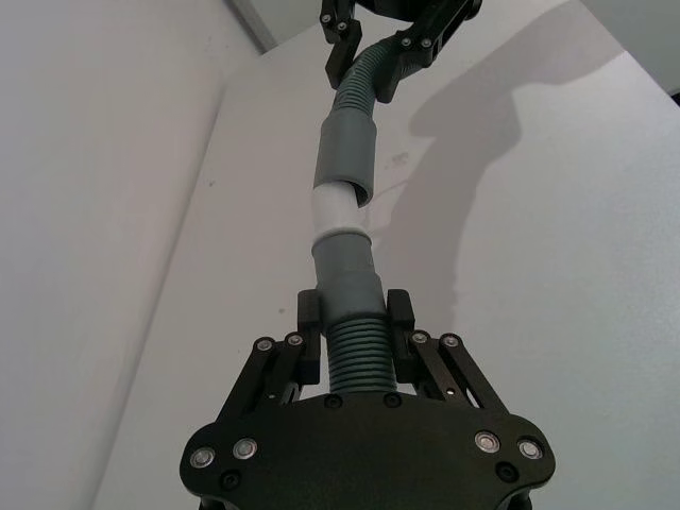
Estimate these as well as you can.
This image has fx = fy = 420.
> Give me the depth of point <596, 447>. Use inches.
7.6
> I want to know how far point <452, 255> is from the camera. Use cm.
31.0
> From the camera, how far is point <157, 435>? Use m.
0.285
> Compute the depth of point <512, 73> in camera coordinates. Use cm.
43.2
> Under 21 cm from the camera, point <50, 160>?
No.
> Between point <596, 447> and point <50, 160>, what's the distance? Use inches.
18.0
